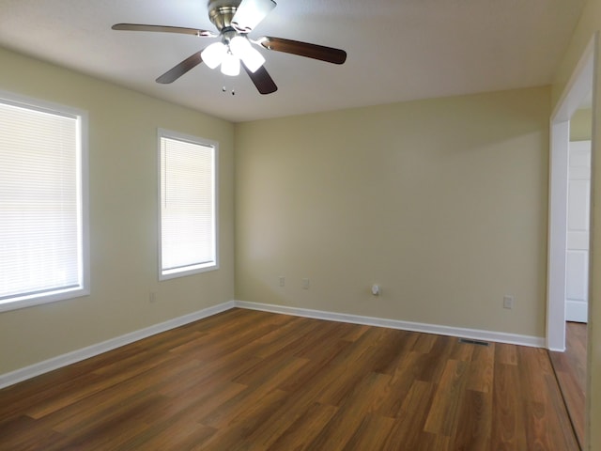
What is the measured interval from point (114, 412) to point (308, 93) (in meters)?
3.20

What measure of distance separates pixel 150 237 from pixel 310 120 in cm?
233

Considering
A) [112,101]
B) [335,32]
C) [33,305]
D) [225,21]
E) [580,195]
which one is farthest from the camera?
[580,195]

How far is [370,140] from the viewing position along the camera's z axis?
4.44 metres

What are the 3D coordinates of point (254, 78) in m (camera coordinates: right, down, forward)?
(-0.30, -0.94, 2.47)

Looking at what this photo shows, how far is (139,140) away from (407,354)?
335 centimetres

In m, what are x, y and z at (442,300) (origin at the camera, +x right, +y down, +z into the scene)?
(1.53, 0.80, 4.14)

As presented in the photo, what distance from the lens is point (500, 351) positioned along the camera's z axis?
3619 mm

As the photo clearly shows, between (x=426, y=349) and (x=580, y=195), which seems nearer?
(x=426, y=349)

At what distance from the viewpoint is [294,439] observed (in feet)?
7.37

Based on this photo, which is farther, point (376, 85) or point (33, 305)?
point (376, 85)

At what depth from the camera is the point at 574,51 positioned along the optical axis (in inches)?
101

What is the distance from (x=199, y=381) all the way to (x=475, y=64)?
3354mm

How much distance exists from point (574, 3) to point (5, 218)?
13.3 feet

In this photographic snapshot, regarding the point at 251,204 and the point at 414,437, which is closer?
the point at 414,437

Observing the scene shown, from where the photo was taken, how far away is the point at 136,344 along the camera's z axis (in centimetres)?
382

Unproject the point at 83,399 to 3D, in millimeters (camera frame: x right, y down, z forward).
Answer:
(-1517, 1215, 2693)

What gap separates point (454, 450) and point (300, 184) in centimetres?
335

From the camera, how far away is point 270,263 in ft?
16.8

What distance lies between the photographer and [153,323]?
13.6 feet

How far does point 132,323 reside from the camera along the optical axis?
3.91 meters

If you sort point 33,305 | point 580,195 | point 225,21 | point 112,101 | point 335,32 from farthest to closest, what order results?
point 580,195
point 112,101
point 33,305
point 335,32
point 225,21

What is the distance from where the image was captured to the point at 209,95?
4.00m
